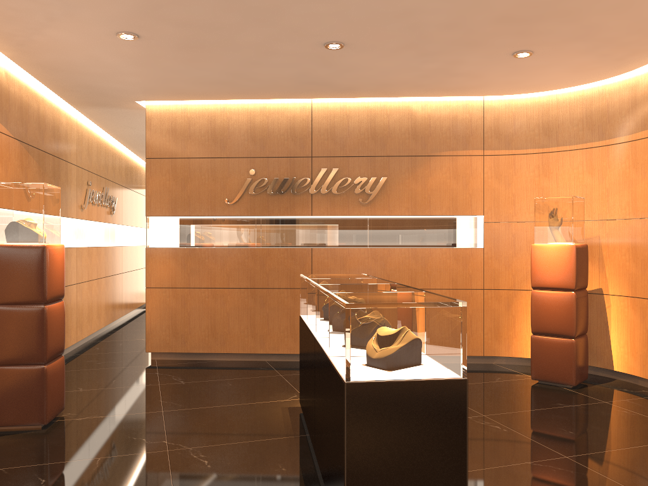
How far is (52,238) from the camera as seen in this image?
4.75 metres

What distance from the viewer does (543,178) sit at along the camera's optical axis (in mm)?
6771

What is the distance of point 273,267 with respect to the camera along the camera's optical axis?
7125 mm

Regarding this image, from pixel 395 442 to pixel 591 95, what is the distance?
5.31 metres

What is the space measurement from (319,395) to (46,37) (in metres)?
3.89

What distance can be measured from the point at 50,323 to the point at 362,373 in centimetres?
309

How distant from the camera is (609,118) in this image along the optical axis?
245 inches

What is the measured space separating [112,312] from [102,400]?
486 cm

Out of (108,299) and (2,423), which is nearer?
(2,423)

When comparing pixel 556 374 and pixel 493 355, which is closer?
pixel 556 374

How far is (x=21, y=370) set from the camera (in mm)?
4511

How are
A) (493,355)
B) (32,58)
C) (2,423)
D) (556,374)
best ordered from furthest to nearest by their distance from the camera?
(493,355), (556,374), (32,58), (2,423)

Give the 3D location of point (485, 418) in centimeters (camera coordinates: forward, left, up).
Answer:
(482, -139, -151)

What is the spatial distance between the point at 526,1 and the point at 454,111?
9.23 feet

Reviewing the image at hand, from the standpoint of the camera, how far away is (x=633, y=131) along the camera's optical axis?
5.97 m

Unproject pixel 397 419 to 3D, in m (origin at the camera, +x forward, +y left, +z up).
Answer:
(2.68, -0.35, -0.84)

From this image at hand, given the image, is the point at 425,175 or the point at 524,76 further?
the point at 425,175

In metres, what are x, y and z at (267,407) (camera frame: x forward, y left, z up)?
(5.14, 0.51, -1.51)

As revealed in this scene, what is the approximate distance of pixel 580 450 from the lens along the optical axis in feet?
13.4

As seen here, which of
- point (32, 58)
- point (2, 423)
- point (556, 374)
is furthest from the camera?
point (556, 374)

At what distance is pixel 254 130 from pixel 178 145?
3.28 feet

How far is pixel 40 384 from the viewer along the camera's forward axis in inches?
178

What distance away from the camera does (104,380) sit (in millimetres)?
6157
